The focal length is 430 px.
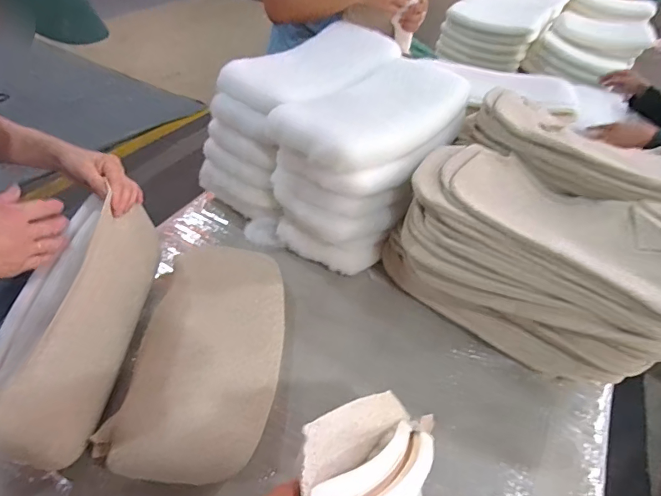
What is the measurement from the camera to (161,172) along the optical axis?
2.281m

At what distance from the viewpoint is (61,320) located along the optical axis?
554 mm

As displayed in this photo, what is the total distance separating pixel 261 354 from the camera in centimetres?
72.8

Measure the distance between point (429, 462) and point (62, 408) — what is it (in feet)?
1.577

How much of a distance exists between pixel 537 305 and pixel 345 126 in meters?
0.440

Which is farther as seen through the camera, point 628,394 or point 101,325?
point 628,394

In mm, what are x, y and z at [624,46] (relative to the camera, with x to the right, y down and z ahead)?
(1404, -961, 2053)

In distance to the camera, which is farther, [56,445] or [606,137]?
[606,137]

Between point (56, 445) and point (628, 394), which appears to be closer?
point (56, 445)

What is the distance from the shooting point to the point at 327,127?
75.3 centimetres

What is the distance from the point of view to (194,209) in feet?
3.526

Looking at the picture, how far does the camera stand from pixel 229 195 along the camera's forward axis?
983mm

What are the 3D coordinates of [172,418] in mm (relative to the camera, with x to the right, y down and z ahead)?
(-230, 249, 626)

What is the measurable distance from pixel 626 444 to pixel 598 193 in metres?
1.222

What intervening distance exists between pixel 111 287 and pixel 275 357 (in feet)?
0.958

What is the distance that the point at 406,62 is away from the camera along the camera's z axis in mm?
1028

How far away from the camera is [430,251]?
75.7cm

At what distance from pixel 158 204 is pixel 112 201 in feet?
4.580

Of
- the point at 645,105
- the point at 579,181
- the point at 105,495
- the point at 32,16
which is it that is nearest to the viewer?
the point at 32,16

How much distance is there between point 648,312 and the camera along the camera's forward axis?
2.072 feet

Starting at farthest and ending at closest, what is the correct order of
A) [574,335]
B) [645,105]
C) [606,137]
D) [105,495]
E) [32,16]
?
[645,105], [606,137], [574,335], [105,495], [32,16]

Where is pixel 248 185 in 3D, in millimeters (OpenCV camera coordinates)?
(-179, -136, 935)

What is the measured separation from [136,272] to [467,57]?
1938mm
